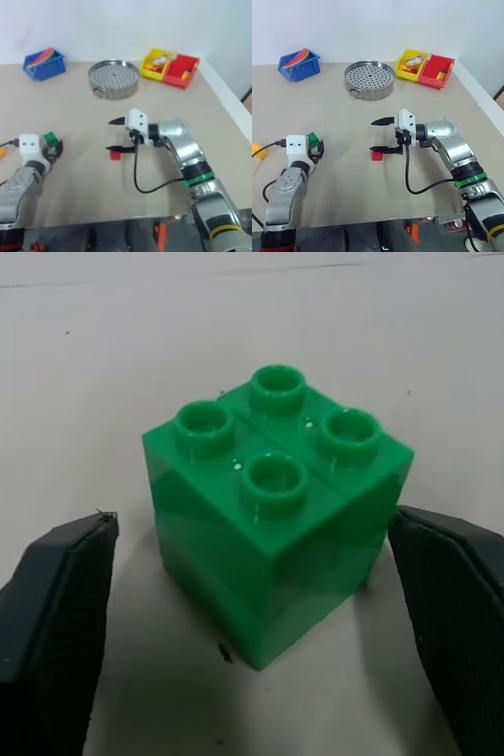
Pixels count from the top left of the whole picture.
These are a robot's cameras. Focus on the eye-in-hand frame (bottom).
width of the green cube near column 275, row 517 in scene: 5 cm
